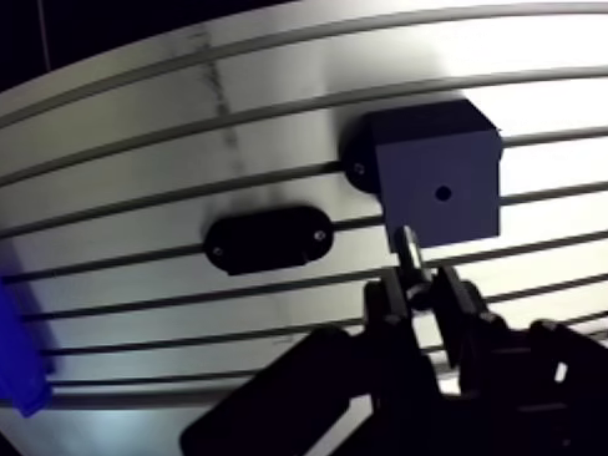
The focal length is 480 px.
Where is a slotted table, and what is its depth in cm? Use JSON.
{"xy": [182, 123], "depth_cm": 33.1}
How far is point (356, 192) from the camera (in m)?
0.363
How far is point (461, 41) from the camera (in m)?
0.303
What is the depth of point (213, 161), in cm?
34.6
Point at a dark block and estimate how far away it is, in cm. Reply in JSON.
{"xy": [413, 175], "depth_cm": 27.9}
